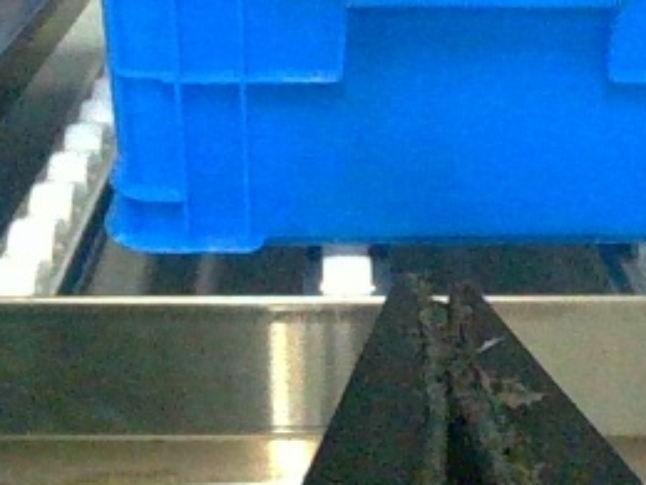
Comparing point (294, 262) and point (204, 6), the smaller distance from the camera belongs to point (204, 6).
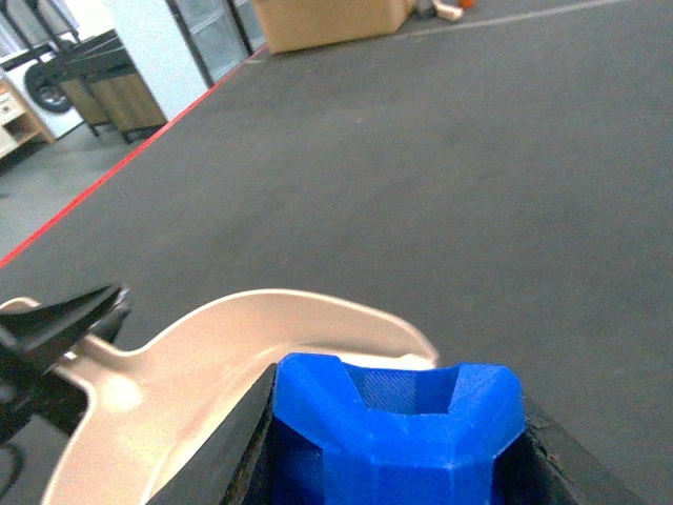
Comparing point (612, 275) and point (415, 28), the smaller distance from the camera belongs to point (612, 275).
